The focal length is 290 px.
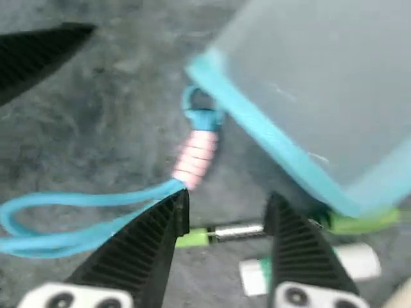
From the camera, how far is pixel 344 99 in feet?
0.532

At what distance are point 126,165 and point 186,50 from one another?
0.073m

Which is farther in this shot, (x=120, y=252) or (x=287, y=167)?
(x=287, y=167)

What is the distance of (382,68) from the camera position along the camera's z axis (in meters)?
0.159

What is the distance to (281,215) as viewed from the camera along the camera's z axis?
0.114 metres

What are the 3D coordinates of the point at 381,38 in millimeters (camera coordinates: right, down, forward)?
(91, -62, 154)

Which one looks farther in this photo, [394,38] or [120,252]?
[394,38]

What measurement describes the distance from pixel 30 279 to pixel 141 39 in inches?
6.67

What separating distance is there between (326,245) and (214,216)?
9.2 cm

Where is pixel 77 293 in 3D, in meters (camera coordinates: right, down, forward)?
(-0.033, 0.034, 0.071)

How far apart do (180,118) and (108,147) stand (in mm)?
45

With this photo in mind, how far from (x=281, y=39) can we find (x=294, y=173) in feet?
0.241

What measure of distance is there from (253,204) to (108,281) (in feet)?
0.367

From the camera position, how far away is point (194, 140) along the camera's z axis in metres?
0.162

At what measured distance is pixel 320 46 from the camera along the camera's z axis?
153 millimetres

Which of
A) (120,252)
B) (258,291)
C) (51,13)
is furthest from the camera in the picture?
(258,291)

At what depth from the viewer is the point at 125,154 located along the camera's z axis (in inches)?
6.60

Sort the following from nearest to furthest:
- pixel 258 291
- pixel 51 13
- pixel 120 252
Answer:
1. pixel 120 252
2. pixel 51 13
3. pixel 258 291

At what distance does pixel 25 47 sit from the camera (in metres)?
0.115

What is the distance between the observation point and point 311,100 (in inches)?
6.35

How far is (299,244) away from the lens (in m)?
0.097

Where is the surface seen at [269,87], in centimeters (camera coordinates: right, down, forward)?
(3.2, -3.6, 15.8)

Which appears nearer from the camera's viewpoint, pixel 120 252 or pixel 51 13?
pixel 120 252
